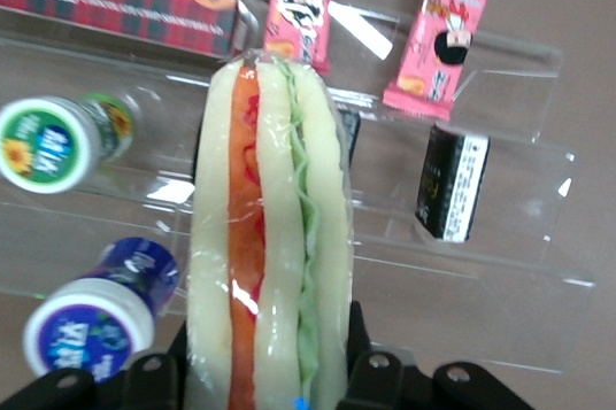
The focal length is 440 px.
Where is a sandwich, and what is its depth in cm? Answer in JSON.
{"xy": [270, 261], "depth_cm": 13.3}
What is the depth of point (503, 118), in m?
0.433
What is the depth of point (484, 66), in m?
0.422
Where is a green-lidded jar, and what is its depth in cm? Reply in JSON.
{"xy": [45, 141], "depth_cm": 24.6}
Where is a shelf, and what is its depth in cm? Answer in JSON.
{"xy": [489, 237], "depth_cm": 45.6}
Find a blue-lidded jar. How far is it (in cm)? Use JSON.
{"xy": [91, 318], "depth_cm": 20.4}
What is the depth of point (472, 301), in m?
0.471
